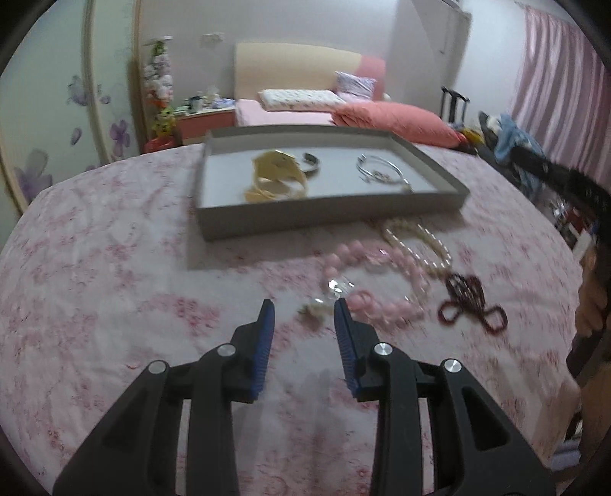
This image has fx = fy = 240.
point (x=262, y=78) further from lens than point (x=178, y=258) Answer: yep
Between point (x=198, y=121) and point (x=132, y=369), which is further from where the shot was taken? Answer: point (x=198, y=121)
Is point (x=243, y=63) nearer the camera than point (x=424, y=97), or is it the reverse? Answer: point (x=243, y=63)
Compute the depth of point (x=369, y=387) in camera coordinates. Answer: 6 cm
